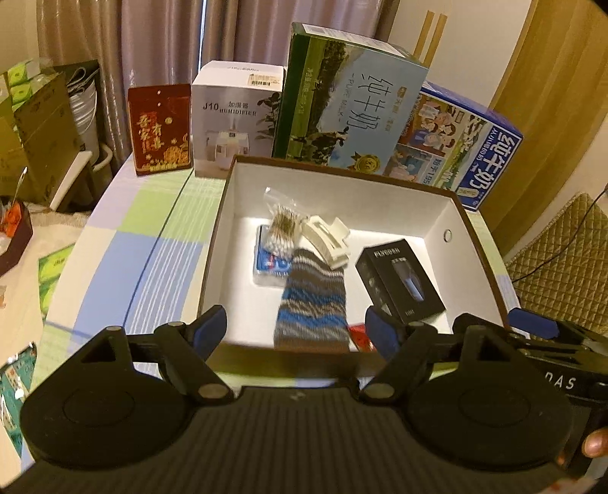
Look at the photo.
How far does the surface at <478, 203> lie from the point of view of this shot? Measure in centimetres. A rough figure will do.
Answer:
56
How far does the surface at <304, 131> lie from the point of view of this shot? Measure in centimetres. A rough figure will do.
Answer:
42
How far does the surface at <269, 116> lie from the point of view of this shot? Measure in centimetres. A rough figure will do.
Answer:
39
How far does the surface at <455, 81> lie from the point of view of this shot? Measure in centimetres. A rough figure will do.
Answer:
59
